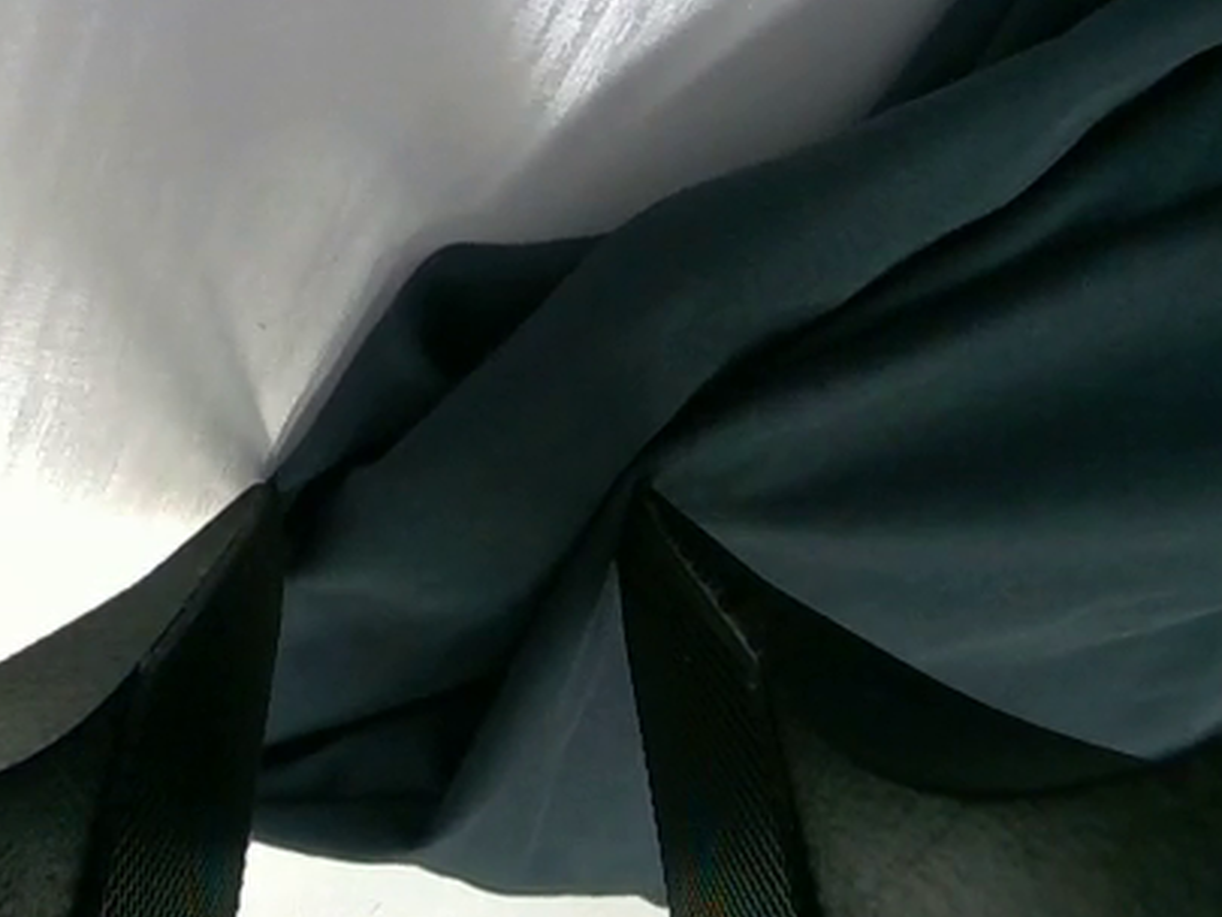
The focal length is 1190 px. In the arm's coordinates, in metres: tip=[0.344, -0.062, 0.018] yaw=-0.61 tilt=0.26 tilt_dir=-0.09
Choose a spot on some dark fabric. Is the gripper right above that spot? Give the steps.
Dark fabric: pixel (1015, 402)
Spot straight below the gripper: (446, 522)
Offset right in the image: about 0.077 m
Offset up in the image: about 0.007 m
Image right, in the arm's axes = (cos(yaw), sin(yaw)) = (cos(-0.61), sin(-0.61)) = (0.820, -0.573)
Image up, in the arm's axes = (-sin(yaw), cos(yaw)) = (0.573, 0.820)
Move = offset right * image right + offset up * image up = 0.077 * (0.820, -0.573) + 0.007 * (0.573, 0.820) = (0.067, -0.038) m
New position = tip + move = (0.344, -0.062) + (0.067, -0.038) = (0.411, -0.100) m
Distance to move = sqrt(0.067^2 + (-0.038)^2) = 0.077 m
Lined up (within 0.02 m)? 0.077 >= 0.02, so no
